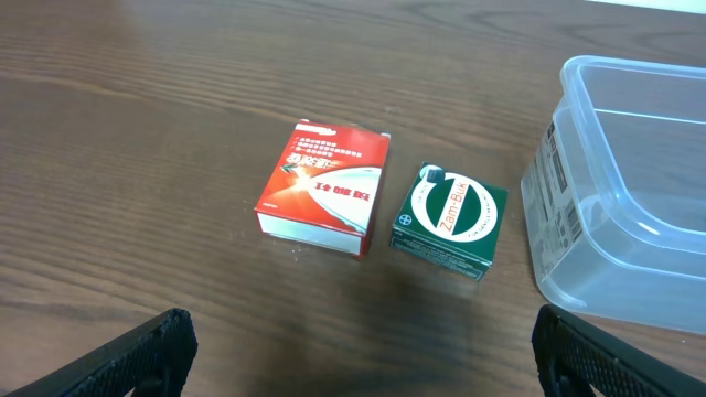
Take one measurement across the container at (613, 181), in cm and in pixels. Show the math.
Actual span ~ 15.4 cm
Opposite edges: (613, 58), (613, 318)
Apparent span = 318 - 58 = 260 px
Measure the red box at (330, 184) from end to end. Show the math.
Actual span ~ 6.9 cm
Opposite edges: (274, 171), (376, 195)
Apparent span = sqrt((376 - 274)**2 + (195 - 171)**2) = 105 px
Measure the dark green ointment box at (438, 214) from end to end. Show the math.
Actual span ~ 6.1 cm
Opposite edges: (405, 201), (497, 237)
Apparent span = sqrt((497 - 405)**2 + (237 - 201)**2) = 99 px
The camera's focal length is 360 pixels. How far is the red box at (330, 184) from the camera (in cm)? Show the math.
Distance from the camera = focal length * actual span / apparent span = 360 * 6.9 / 105 = 23.7 cm
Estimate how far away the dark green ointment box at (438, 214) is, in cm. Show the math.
Distance from the camera = focal length * actual span / apparent span = 360 * 6.1 / 99 = 22.2 cm
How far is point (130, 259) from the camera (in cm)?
22.8
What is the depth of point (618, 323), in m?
0.217
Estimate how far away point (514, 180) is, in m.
0.285
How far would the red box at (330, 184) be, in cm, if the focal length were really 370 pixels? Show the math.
Distance from the camera = focal length * actual span / apparent span = 370 * 6.9 / 105 = 24.3 cm
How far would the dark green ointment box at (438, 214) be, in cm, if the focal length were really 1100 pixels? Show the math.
Distance from the camera = focal length * actual span / apparent span = 1100 * 6.1 / 99 = 67.8 cm
